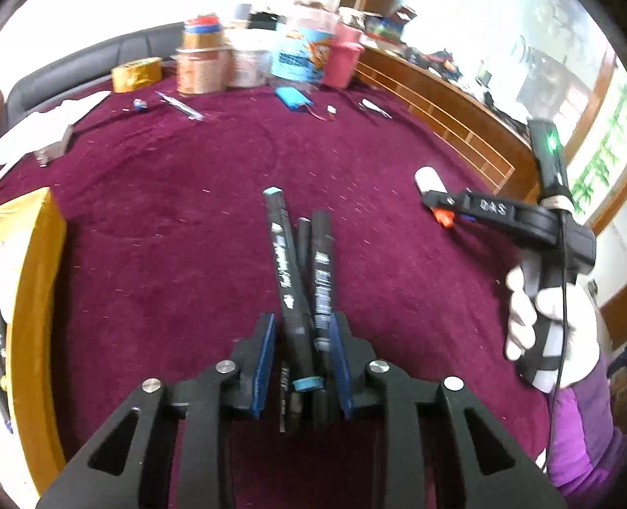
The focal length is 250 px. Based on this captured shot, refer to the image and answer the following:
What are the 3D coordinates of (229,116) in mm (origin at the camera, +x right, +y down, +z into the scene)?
(-107, -179, 275)

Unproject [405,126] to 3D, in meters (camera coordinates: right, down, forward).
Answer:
(0.167, -0.227, 0.383)

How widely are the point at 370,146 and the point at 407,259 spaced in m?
0.18

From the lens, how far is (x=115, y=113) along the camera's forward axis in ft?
0.80

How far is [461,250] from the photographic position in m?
0.22

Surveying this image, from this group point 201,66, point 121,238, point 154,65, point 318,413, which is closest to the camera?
point 318,413

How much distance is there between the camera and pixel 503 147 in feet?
2.09

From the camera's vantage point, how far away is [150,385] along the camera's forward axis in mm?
57

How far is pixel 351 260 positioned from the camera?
7.13 inches

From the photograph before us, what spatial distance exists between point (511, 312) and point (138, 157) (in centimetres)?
38.9

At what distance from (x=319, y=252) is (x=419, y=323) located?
8.9 cm

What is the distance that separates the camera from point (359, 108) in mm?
381

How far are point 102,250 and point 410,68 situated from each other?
119.4 cm

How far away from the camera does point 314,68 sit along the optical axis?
338mm

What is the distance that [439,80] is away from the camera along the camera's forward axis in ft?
2.35

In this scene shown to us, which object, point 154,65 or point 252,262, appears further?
point 154,65

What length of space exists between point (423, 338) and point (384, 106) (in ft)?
1.41

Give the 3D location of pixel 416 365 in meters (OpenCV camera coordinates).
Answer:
(0.069, 0.072, 0.143)

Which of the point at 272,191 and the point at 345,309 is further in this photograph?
the point at 272,191

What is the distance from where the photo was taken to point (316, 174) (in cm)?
23.4

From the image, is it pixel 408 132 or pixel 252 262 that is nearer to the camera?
pixel 252 262

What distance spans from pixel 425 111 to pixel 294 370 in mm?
1083

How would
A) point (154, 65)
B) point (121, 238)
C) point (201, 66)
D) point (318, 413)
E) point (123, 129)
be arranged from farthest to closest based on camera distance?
point (154, 65) → point (201, 66) → point (123, 129) → point (121, 238) → point (318, 413)
